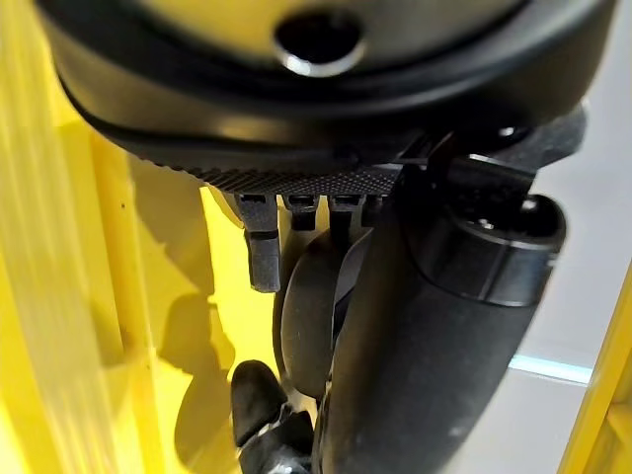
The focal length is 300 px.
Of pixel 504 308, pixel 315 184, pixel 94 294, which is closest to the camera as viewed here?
pixel 504 308

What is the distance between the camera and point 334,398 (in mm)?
92

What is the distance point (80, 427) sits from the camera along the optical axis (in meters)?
0.12

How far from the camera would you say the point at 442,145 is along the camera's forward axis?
59 millimetres

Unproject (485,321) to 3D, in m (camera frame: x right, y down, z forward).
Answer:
(0.032, 0.014, 0.061)

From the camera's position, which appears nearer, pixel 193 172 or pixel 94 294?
pixel 193 172

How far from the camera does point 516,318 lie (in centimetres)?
6.0

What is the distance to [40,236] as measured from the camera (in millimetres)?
100

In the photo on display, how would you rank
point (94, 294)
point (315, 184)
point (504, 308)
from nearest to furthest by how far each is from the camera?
1. point (504, 308)
2. point (315, 184)
3. point (94, 294)

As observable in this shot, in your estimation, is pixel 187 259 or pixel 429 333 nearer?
pixel 429 333

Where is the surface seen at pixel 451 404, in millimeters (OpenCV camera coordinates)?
(30, 37, 72)

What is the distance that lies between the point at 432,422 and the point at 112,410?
0.408ft

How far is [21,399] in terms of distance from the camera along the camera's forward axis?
122 millimetres

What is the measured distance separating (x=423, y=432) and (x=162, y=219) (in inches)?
4.37

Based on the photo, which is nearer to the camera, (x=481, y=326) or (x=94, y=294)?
(x=481, y=326)

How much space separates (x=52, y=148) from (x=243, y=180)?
65mm

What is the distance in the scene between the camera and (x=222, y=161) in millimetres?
66

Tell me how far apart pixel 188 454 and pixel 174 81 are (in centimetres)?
17.4

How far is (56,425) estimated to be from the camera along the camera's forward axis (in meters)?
0.12

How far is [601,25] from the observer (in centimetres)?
4.2

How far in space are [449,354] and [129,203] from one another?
0.11m

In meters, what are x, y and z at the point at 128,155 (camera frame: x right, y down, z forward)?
(-0.064, -0.031, 0.096)

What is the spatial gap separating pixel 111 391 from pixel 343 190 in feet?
0.40
